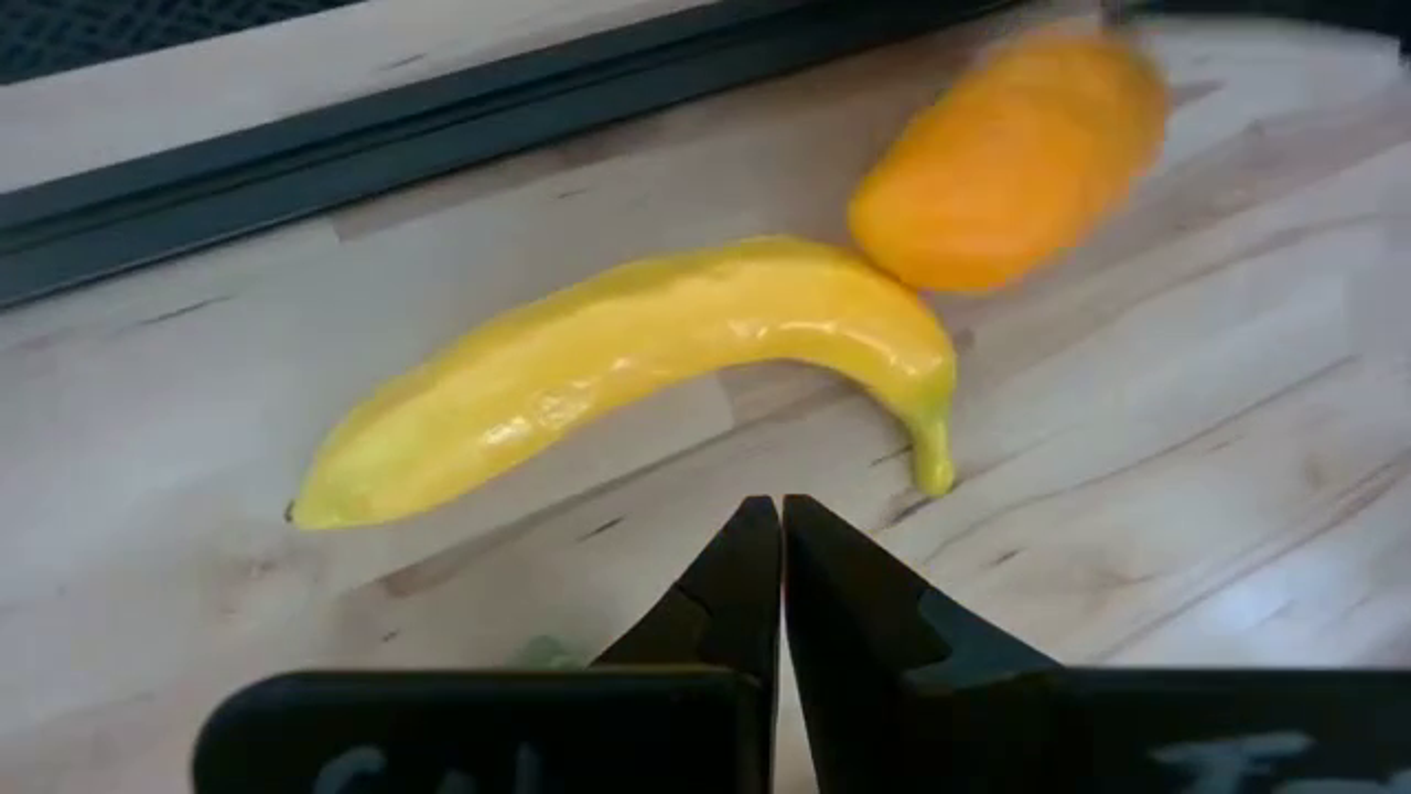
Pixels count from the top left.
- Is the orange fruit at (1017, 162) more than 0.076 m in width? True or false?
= false
